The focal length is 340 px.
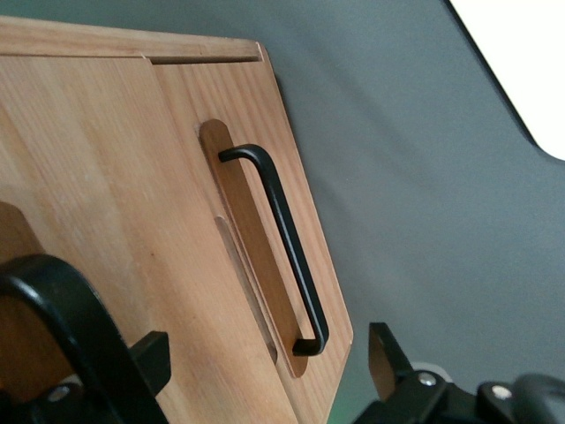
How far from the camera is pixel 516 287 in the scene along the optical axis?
0.316m

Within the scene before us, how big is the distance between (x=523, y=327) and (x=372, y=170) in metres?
0.214

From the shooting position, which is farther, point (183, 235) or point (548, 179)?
point (548, 179)

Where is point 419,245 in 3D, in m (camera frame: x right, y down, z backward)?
(0.132, 0.032, -0.337)

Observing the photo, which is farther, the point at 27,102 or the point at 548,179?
the point at 548,179

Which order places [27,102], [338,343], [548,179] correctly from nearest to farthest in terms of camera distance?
[27,102] < [548,179] < [338,343]

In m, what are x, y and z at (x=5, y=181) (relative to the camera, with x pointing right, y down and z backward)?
(-0.091, -0.010, -0.109)

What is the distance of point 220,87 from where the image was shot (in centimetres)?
23.6

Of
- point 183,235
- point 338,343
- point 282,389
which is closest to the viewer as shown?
point 183,235

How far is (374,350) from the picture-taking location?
12.4cm

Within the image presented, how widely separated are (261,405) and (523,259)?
25.9cm

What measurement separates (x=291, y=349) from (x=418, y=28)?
270 millimetres

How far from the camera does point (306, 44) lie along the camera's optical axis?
0.303 metres

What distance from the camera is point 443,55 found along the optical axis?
26.7 centimetres

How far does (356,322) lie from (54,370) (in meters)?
0.346

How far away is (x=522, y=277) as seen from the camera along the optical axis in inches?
12.25

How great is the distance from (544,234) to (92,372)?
34.0 centimetres

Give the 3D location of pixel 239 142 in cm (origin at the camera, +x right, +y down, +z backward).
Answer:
(-3.4, -5.0, -24.6)

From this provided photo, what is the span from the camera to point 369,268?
37.0 centimetres

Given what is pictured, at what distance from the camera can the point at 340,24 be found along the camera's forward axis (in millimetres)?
286

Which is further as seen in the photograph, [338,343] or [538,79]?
[338,343]

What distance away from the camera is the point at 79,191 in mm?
131

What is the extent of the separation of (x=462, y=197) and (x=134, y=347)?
287mm
